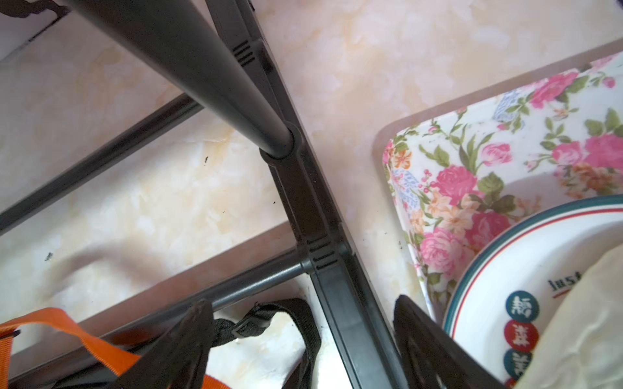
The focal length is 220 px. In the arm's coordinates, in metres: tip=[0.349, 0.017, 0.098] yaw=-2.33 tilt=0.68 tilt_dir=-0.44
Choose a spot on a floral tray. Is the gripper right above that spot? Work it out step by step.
Floral tray: at (471, 151)
Going straight down, the gripper lands at: (324, 282)
Gap right in the image ≈ 0.111 m
Gap up in the image ≈ 0.088 m
Image right, in the arm's axes = (cos(yaw), sin(yaw)) = (cos(-2.33), sin(-2.33)) = (-0.688, -0.725)
Image up, in the arm's axes = (-sin(yaw), cos(yaw)) = (0.725, -0.688)
Move = gap right × image right + gap up × image up = 0.111 × (-0.688, -0.725) + 0.088 × (0.725, -0.688) = (-0.013, -0.141) m
Target = tip + move = (0.349, 0.017) + (-0.013, -0.141) = (0.336, -0.124) m
Distance to move = √((-0.013)² + (-0.141)²) = 0.142 m
Lined up (within 0.02 m)? 0.142 ≥ 0.02, so no
